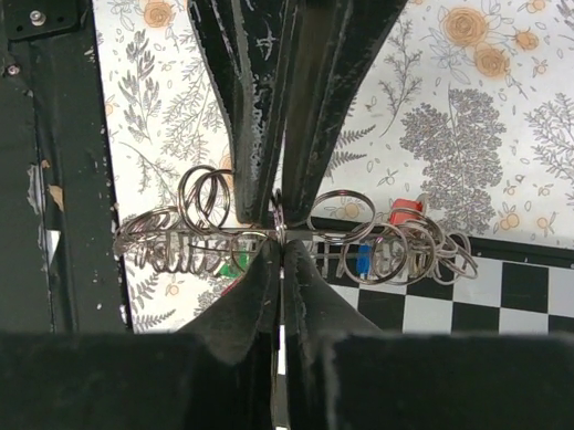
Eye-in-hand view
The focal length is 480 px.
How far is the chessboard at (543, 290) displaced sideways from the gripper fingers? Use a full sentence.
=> Lining my fingers up with the chessboard takes a sideways move of 19.7 centimeters right.
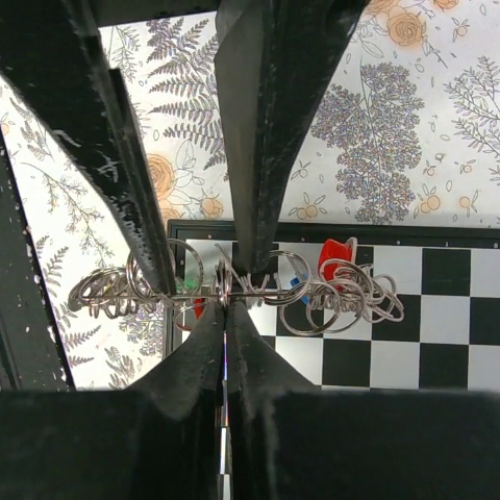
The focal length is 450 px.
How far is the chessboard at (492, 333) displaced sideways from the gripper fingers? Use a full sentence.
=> Lining my fingers up with the chessboard takes a sideways move of 19.6 centimeters right.
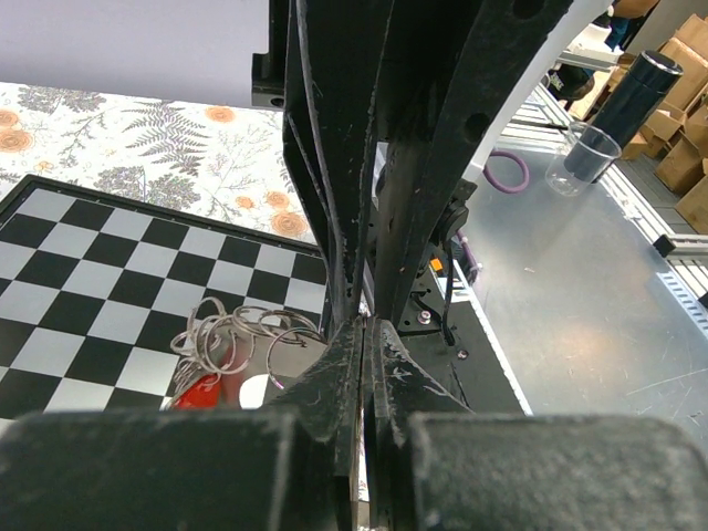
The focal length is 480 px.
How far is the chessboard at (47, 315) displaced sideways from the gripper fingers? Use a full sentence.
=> Lining my fingers up with the chessboard takes a sideways move of 25.4 centimeters left.
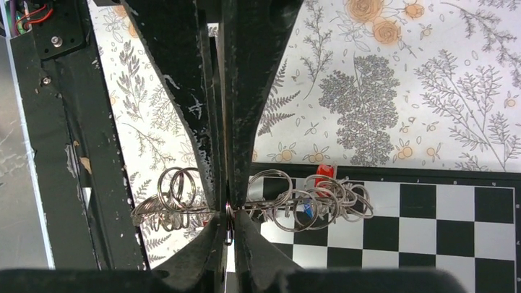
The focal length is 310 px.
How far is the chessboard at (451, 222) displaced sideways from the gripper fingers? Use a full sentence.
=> Lining my fingers up with the chessboard takes a sideways move of 22.3 centimeters right.
